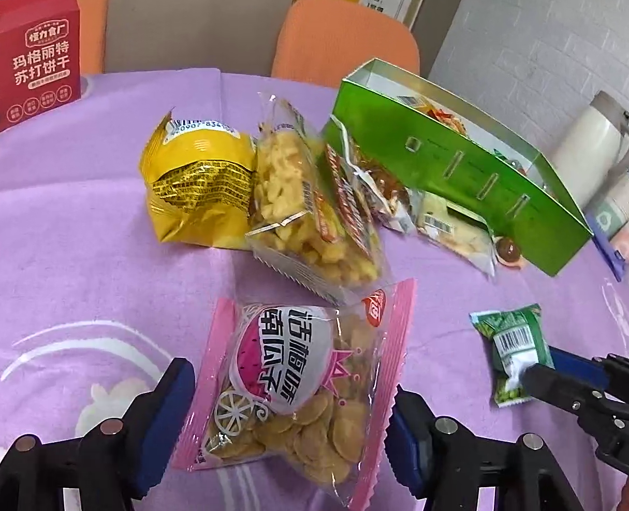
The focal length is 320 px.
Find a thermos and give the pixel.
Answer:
[593,155]

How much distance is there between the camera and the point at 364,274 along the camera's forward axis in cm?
14.2

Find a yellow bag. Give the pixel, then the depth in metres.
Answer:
(200, 186), 0.130 metres

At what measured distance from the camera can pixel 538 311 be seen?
0.574ft

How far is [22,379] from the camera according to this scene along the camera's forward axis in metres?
0.09

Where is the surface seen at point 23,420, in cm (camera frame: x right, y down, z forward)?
(-11.7, 6.6, 7.5)

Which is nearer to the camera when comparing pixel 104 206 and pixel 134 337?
pixel 134 337

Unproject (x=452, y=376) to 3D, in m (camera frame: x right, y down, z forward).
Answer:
(0.078, 0.065, 0.156)

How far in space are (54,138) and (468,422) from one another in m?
0.36

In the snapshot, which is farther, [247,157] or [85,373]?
[247,157]

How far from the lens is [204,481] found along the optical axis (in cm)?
9.1

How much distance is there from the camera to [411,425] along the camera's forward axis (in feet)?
0.25

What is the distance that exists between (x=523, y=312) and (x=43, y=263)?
11.21 inches

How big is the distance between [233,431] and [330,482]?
0.116ft

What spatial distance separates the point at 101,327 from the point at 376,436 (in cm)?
12.0

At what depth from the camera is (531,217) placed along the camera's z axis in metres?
0.24

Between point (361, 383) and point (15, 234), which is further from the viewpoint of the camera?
point (15, 234)

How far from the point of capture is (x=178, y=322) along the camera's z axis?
131mm

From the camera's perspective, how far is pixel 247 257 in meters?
0.17
